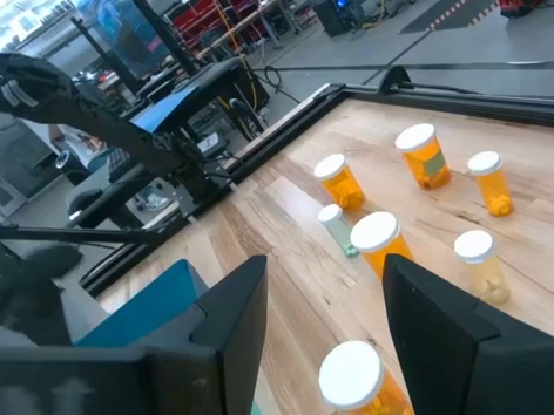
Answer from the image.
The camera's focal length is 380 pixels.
When the white cap @ (x=350, y=375) and the vial @ (x=416, y=143) are compared by distance to the camera, the closer is the white cap.
A gripper closing on the vial @ (x=416, y=143) needs an opening of about 1.5 inches.
The camera depth at the medicine bottle @ (x=332, y=172) is 18.7 inches.
The width of the medicine bottle @ (x=332, y=172) is 1.5 inches.
The vial @ (x=416, y=143) and the medicine bottle @ (x=332, y=172) are 4.2 inches apart.
